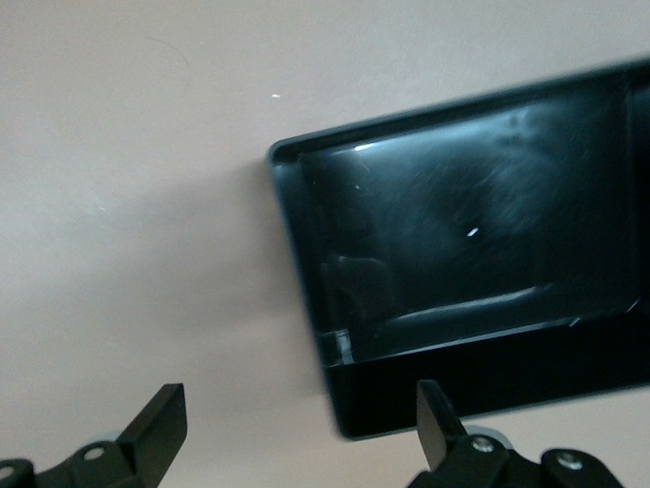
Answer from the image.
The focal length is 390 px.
The depth of the box at (467, 254) is 38.1 cm.
The distance separating the spot at (329, 39) and the spot at (99, 272) is roughly 31.6 cm.
Between the spot at (611, 187) and the spot at (179, 413), the object deeper in the scene is the spot at (611, 187).
Seen from the camera, the spot at (290, 56) lies at a depth of 34.1 cm.
The spot at (560, 172) has a depth from the camera of 36.0 cm.
Relative to the camera, the spot at (489, 254) sits at a depth of 38.1 cm.
